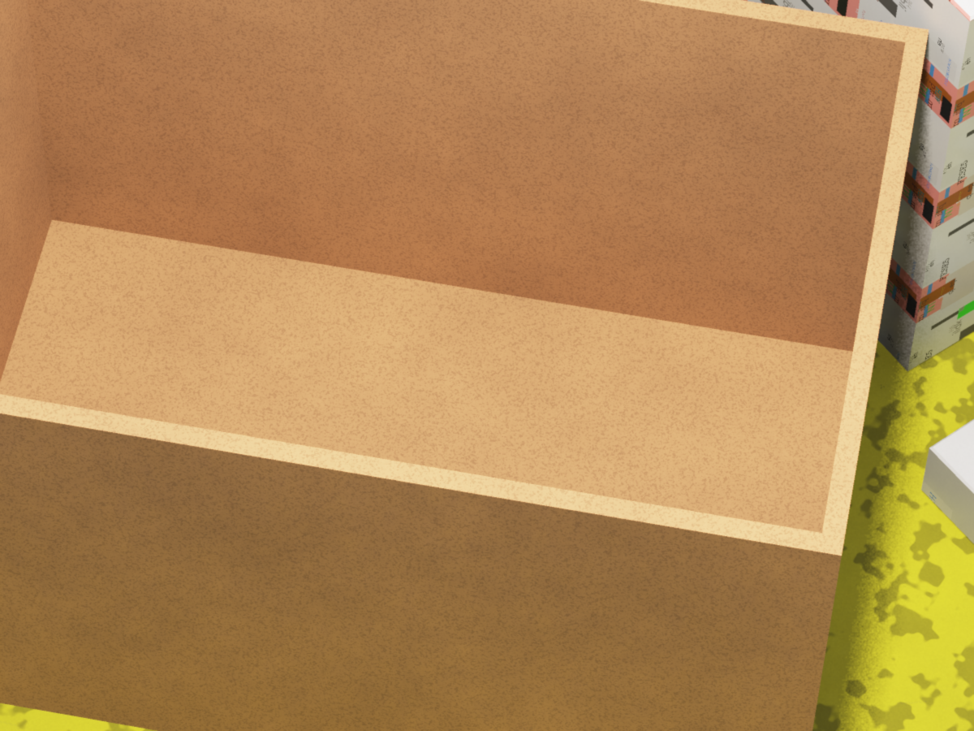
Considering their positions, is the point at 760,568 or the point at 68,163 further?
the point at 68,163

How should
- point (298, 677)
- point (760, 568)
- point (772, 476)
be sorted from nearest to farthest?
1. point (760, 568)
2. point (298, 677)
3. point (772, 476)

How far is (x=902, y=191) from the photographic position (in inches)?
53.11

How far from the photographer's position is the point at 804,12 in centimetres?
128.2

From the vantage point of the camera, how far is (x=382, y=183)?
54.56 inches

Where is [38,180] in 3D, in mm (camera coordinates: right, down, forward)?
(-155, -64, 1406)

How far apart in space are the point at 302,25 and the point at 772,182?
163mm

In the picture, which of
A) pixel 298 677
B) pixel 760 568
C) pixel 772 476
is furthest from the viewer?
pixel 772 476

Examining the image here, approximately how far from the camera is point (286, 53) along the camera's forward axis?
1.339m

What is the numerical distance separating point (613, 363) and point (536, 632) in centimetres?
19.7

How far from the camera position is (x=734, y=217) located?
136.4cm

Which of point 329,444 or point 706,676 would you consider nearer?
point 706,676

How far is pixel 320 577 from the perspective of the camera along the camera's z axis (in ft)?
4.028

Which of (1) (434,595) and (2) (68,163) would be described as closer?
(1) (434,595)

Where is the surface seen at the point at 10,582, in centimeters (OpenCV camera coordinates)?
(-14.8, 6.7, 126.5)

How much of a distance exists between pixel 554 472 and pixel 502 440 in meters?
0.022

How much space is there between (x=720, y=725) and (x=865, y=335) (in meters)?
0.134

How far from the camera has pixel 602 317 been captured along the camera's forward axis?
1.419m

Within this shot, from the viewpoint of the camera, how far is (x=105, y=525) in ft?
4.025

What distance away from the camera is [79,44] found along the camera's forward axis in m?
1.355

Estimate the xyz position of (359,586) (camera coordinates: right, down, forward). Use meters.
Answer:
(-0.039, 0.066, 1.227)

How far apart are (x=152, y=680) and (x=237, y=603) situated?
63mm

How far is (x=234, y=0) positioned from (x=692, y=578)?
265mm
